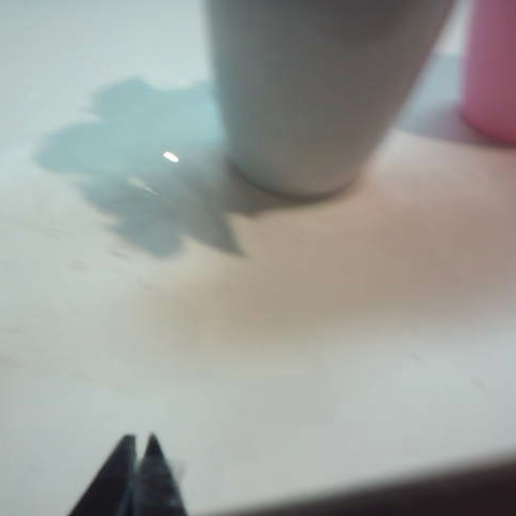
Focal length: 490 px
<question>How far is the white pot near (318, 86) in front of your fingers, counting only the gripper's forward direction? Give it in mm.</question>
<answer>171 mm</answer>
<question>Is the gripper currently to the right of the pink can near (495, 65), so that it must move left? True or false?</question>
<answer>false</answer>
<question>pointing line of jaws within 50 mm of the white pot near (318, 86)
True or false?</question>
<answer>false</answer>
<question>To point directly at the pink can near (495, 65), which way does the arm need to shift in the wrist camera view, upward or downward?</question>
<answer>up</answer>
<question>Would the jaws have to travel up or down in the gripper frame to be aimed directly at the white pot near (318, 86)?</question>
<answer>up</answer>
